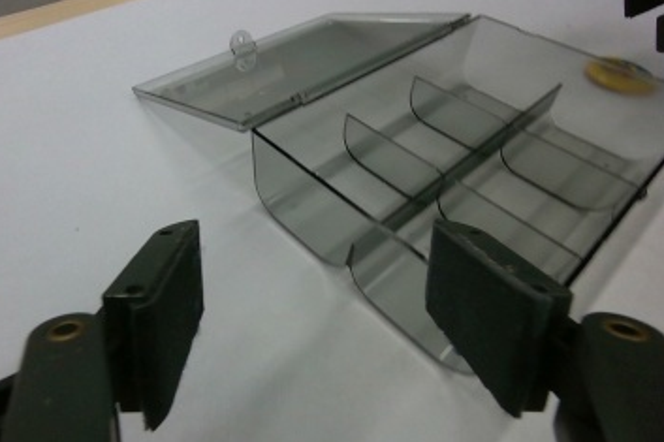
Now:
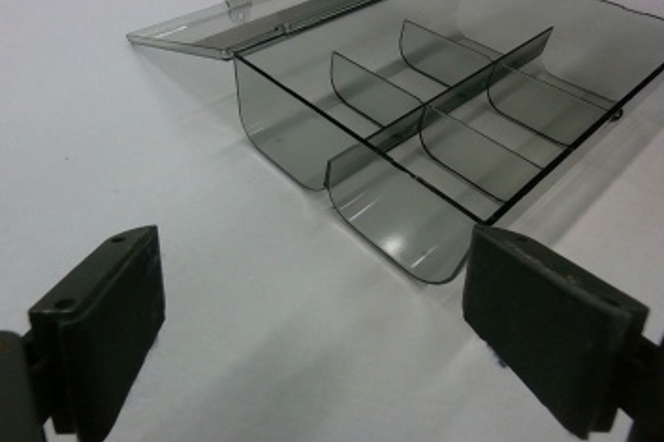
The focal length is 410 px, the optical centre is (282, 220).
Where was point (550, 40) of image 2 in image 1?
[558, 96]
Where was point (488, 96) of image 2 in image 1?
[501, 156]
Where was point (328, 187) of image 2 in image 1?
[350, 266]
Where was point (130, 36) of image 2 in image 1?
[137, 90]
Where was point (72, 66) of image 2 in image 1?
[77, 123]
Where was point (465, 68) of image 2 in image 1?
[476, 125]
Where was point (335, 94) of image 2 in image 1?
[348, 153]
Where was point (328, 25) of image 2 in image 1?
[342, 91]
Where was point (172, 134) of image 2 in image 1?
[184, 200]
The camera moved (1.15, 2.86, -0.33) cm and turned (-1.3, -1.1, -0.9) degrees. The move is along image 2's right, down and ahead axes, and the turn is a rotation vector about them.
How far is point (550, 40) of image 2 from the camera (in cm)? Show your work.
Match in image 1: (558, 96)
Lens distortion: small
Without the rotation = (558, 96) rotated by (1.3, 1.1, 0.9) degrees = (574, 89)
Parallax in y = 89 − 40 = 49 px
Pixels from centre = 89 − 220 = -131 px
Depth = (focal length × move down − pixels from centre × move ahead) / parallax = (410 × 2.86 − (-131) × (-0.33)) / 49 = (1172.6 − 43.23) / 49 = 1129.37 / 49 = 23.0 cm
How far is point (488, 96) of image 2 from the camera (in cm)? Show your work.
Match in image 1: (501, 156)
Lens distortion: small
Without the rotation = (501, 156) rotated by (1.3, 1.1, 0.9) degrees = (513, 149)
Parallax in y = 149 − 96 = 53 px
Pixels from centre = 149 − 220 = -71 px
Depth = (focal length × move down − pixels from centre × move ahead) / parallax = (410 × 2.86 − (-71) × (-0.33)) / 53 = (1172.6 − 23.43) / 53 = 1149.17 / 53 = 21.7 cm
